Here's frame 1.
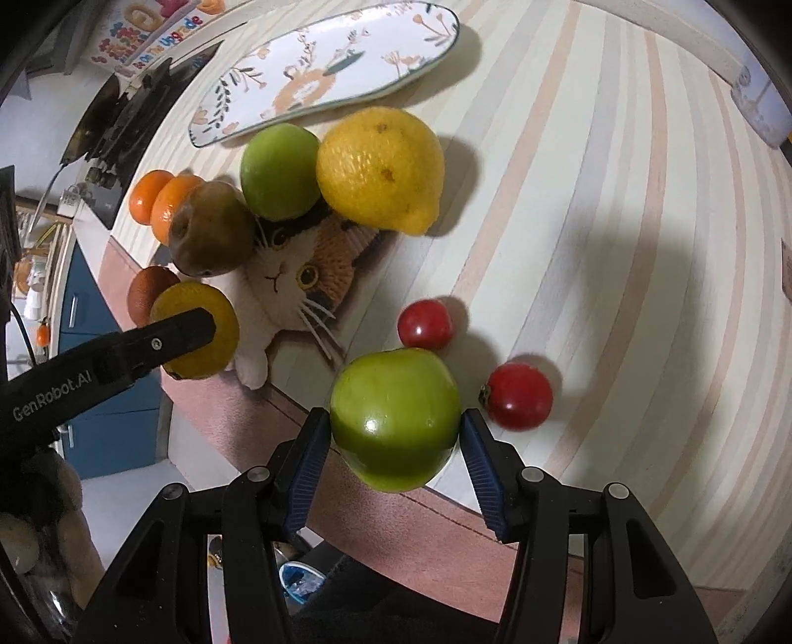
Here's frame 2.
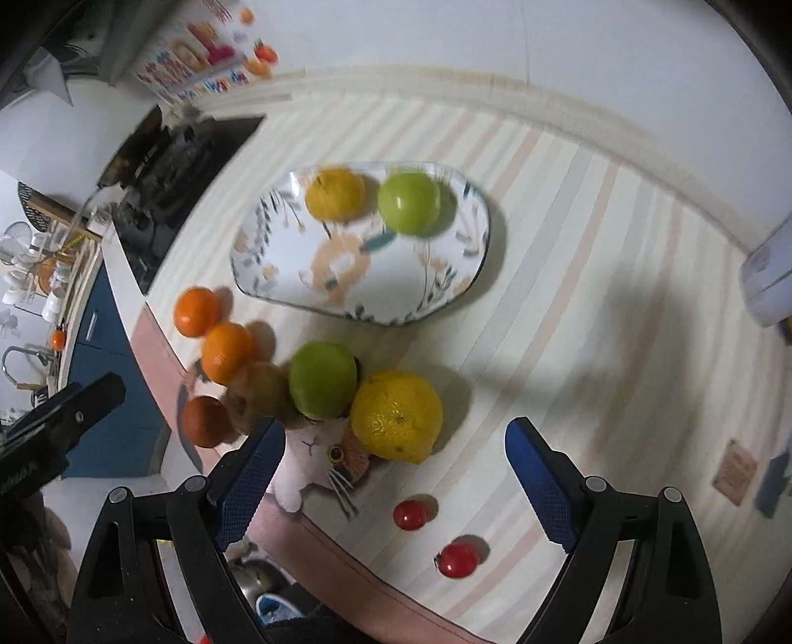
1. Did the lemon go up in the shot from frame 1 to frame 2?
no
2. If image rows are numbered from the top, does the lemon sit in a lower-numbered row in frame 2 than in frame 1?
no
